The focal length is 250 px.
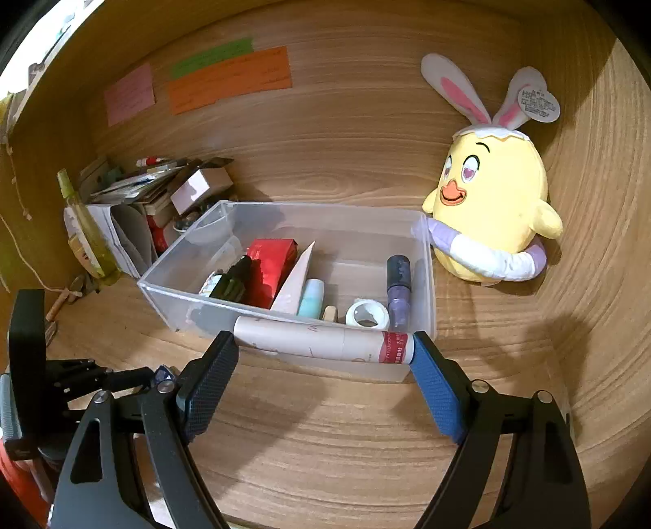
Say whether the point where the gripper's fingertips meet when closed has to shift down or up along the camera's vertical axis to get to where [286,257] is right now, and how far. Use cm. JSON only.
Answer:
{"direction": "up", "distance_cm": 5.1}

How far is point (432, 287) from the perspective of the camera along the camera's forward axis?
0.561 feet

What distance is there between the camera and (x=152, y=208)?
30.2 cm

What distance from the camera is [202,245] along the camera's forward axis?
28.7 cm

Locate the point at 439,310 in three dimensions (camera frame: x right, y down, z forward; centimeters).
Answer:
(12.6, 4.3, 24.3)

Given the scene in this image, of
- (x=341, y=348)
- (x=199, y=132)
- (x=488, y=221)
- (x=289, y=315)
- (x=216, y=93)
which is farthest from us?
(x=199, y=132)

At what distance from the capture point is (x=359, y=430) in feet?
0.539

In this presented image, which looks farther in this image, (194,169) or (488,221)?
(194,169)

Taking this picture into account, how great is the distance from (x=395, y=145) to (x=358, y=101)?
0.260 ft

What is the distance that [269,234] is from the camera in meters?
0.327

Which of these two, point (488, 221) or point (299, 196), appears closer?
point (488, 221)

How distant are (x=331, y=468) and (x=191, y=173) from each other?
1.247 ft

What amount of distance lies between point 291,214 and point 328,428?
231 mm

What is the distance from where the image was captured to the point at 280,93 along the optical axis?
276 mm

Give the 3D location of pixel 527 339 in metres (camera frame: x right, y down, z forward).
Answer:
(0.221, 0.074, 0.194)

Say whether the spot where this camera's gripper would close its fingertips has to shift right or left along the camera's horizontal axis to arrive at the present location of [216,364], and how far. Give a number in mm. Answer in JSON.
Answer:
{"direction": "left", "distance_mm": 42}

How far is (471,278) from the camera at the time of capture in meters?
0.234

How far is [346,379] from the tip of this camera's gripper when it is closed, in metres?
0.093

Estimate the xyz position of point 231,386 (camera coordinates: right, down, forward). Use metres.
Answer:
(-0.080, 0.105, 0.200)

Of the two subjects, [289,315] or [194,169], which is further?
[194,169]

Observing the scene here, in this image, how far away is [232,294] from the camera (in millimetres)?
233

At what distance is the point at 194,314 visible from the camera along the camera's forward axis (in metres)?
0.204

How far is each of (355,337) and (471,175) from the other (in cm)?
20.0

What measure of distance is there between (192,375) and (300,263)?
0.216m

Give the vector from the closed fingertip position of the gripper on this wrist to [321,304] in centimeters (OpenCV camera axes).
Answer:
(0.0, -0.2, 12.0)

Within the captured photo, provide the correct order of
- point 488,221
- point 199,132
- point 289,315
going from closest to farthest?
point 289,315 → point 488,221 → point 199,132

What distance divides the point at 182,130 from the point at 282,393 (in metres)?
0.408
